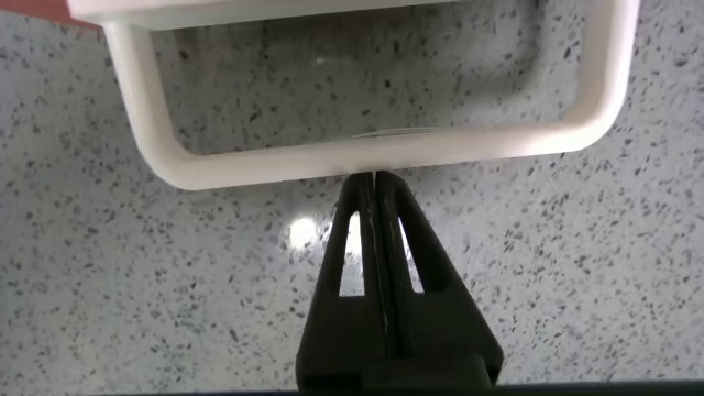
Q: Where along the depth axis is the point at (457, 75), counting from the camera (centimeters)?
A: 14.4 centimeters.
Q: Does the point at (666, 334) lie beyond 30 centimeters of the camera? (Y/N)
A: N
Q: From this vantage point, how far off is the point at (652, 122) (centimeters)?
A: Close to 15.5 centimeters.
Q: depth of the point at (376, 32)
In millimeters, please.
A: I'd estimate 138 millimeters.
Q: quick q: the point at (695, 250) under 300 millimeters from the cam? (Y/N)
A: Y
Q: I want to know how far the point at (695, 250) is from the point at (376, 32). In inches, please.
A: It's about 7.4 inches.
